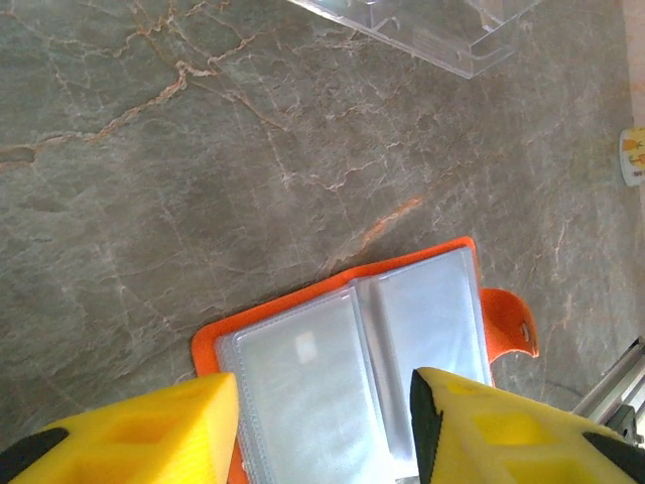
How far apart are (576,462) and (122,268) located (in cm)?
11.7

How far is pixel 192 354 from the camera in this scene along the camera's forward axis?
0.131 metres

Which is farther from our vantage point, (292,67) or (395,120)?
(395,120)

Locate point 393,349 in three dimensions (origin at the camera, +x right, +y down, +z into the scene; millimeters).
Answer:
(34, 47, 175)

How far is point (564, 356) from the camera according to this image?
342 millimetres

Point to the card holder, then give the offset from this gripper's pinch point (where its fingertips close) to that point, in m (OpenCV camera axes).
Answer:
(403,314), offset (0.037, -0.003, 0.084)

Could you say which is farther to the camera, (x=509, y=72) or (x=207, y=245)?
(x=509, y=72)

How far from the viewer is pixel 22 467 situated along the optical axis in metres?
0.056

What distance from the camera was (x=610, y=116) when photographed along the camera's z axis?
1.563 feet

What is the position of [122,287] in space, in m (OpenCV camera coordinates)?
(-0.059, 0.014, 0.119)

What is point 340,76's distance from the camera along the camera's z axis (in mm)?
183

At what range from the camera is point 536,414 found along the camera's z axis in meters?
0.067

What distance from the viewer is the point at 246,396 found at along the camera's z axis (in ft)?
0.445

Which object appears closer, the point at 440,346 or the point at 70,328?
the point at 70,328

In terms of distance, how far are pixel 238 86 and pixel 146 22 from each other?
35 mm

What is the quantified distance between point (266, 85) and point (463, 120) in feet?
0.488

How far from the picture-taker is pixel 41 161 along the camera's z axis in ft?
0.352

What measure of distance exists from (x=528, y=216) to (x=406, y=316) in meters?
0.187
